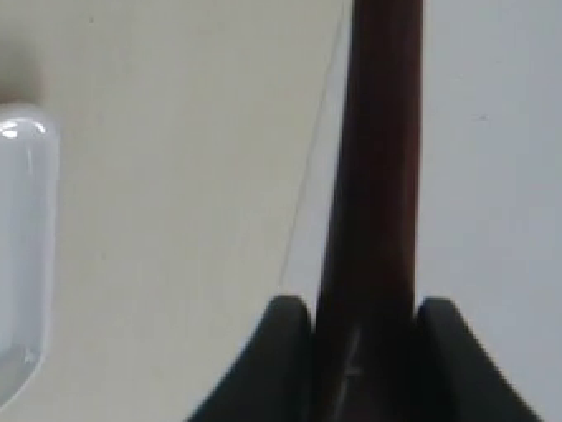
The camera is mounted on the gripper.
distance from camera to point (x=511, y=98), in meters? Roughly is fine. 0.51
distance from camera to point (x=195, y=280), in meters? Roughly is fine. 0.60
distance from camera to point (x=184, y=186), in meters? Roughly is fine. 0.51
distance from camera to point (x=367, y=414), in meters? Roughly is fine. 0.11
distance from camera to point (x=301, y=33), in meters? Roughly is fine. 0.53
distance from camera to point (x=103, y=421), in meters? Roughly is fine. 0.60
